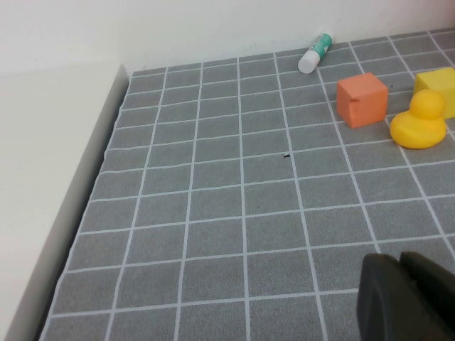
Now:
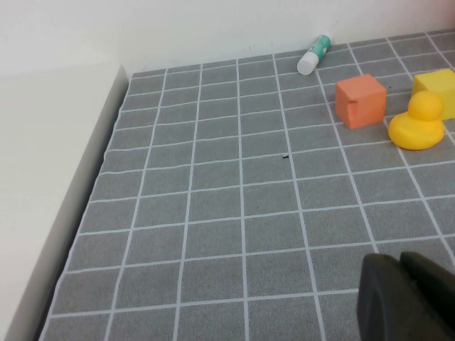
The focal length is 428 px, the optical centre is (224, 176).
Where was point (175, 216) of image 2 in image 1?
[175, 215]
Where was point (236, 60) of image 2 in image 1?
[237, 58]
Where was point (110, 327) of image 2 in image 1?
[111, 326]
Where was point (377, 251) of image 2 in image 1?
[379, 250]
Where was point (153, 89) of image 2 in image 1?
[154, 88]
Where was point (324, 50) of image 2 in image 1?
[325, 48]
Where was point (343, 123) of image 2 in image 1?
[345, 122]
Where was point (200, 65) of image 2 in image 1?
[201, 63]
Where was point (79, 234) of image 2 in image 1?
[80, 233]
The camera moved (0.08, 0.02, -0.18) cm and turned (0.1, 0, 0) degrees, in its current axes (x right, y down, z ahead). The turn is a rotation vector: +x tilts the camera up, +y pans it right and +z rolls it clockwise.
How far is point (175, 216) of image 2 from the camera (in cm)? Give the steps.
In image 1: (175, 215)
Lens distortion: small
Without the rotation = (175, 215) rotated by (-0.1, 0, 0) degrees = (175, 216)
Shift in x = 175 - 175 = 0 px, too small to triangulate
Depth by eye: about 40.2 cm
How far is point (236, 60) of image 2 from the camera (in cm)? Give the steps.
In image 1: (237, 58)
Lens distortion: small
Without the rotation = (237, 58) rotated by (-0.1, 0, 0) degrees = (237, 59)
Shift in x = 237 - 236 = 1 px, too small to triangulate
Depth by eye: about 63.7 cm
